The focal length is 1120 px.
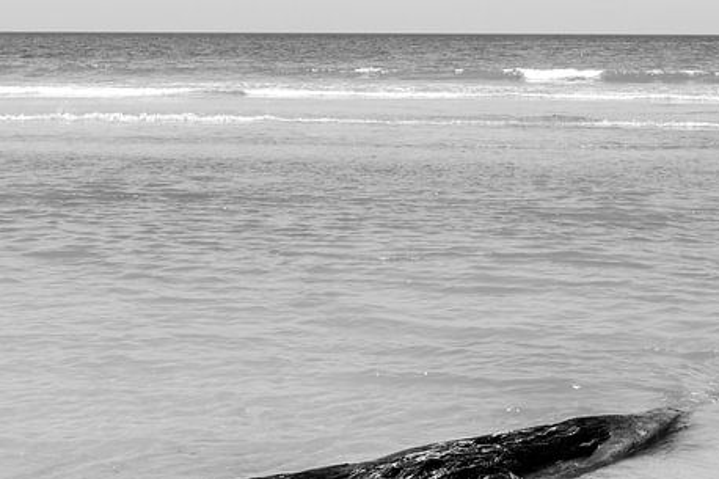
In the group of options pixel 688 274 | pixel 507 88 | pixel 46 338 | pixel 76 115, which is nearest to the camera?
pixel 46 338

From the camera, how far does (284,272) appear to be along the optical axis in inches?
385

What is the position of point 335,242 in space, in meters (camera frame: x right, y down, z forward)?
(-0.24, 0.03, 11.12)

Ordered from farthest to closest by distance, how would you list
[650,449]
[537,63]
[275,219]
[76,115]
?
1. [537,63]
2. [76,115]
3. [275,219]
4. [650,449]

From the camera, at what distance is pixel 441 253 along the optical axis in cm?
1049

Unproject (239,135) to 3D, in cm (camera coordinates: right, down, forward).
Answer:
(-241, -209, 2304)

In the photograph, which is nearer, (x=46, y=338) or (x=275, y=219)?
(x=46, y=338)

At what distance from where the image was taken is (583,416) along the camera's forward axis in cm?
572

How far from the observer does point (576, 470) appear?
524 centimetres

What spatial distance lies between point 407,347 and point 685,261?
12.3 ft

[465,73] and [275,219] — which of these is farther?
[465,73]

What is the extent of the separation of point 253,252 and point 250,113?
18.8 m

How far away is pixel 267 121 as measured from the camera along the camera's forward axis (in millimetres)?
26569

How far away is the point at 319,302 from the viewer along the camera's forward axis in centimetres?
871

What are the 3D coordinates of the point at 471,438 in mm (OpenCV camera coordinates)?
(534, 951, 5280)

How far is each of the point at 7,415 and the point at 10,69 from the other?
1972 inches

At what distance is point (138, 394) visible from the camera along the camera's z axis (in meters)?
6.54

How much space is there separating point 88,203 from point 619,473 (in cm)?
958

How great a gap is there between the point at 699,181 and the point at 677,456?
10800 millimetres

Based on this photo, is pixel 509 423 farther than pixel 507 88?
No

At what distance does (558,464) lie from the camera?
5260 millimetres

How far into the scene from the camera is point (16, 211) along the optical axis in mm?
13002

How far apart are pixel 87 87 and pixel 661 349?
1426 inches
